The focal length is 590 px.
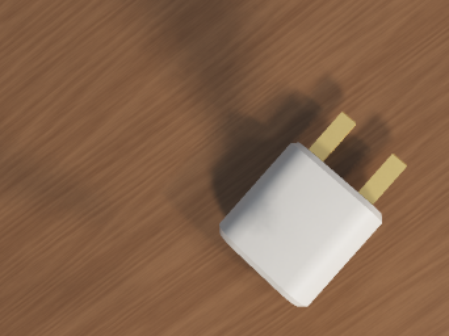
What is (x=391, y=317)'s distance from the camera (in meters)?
0.204

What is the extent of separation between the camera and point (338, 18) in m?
0.216

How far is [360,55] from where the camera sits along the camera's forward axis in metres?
0.213

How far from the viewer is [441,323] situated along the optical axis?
7.92 inches

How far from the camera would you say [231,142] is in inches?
8.65

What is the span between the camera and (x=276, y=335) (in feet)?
0.693

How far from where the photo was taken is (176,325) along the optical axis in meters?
0.218
